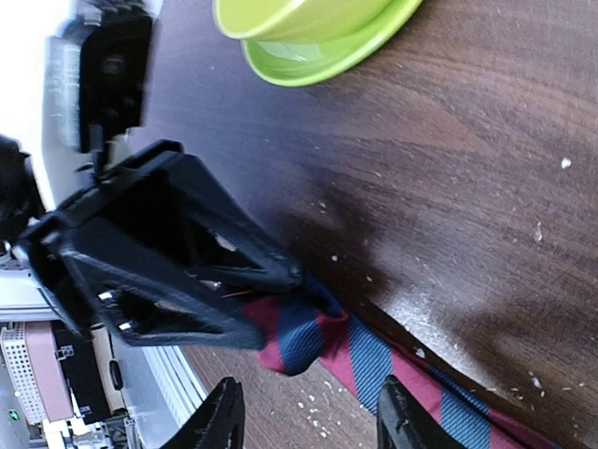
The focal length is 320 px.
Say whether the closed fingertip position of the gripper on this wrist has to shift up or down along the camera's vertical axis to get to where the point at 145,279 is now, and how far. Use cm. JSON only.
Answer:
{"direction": "up", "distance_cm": 3.5}

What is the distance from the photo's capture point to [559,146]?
0.08 m

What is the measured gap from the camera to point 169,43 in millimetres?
385

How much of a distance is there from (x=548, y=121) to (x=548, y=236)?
3.9cm

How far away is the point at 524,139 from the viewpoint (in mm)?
88

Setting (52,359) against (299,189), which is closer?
(299,189)

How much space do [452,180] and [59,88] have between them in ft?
0.46

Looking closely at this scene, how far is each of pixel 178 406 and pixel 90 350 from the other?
548 millimetres

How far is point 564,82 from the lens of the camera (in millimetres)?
75

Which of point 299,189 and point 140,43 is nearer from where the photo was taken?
point 140,43

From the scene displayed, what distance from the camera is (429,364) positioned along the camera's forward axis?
0.372 ft

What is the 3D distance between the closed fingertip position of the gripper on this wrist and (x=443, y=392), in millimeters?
53

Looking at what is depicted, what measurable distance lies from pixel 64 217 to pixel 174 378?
1.024ft

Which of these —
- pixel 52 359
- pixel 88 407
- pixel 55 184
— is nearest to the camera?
pixel 55 184

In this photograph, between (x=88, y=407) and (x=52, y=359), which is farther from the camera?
(x=88, y=407)

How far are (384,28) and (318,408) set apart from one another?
0.629 ft

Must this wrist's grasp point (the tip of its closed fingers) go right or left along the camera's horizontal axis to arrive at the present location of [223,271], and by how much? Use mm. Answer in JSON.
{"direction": "left", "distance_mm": 40}

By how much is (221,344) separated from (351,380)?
2.34 inches

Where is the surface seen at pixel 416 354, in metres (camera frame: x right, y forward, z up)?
(0.047, 0.119, -0.055)

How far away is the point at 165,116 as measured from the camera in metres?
0.36

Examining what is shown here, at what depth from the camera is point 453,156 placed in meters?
0.11

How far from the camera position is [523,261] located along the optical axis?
8.9 cm

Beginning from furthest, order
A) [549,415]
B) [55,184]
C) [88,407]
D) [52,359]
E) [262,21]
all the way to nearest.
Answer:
[88,407]
[52,359]
[262,21]
[55,184]
[549,415]

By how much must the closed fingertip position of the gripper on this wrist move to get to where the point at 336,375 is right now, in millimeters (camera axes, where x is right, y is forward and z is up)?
(14, 45, -17)

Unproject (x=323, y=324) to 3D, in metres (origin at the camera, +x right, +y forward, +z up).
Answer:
(0.008, 0.126, -0.042)

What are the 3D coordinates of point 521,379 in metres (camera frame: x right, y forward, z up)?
(0.078, 0.085, -0.056)

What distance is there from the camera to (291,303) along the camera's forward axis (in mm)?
132
